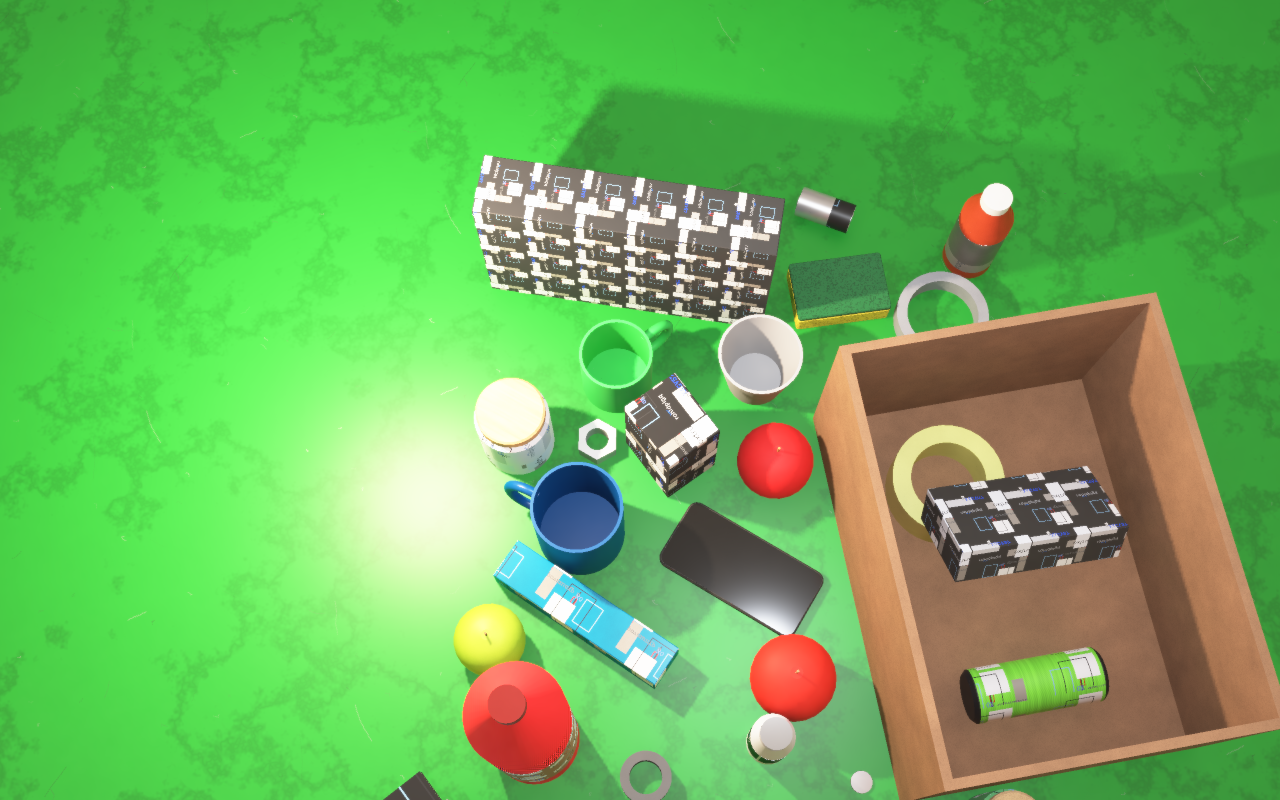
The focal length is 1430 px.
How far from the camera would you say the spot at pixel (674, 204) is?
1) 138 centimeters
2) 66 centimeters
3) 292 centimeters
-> 1
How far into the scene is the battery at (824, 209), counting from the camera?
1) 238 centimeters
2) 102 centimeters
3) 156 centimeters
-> 3
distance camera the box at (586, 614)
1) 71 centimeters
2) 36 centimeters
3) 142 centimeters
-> 3
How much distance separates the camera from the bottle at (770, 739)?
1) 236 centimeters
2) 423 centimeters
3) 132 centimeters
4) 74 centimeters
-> 3
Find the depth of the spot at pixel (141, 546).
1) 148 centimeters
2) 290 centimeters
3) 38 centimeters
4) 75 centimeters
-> 1
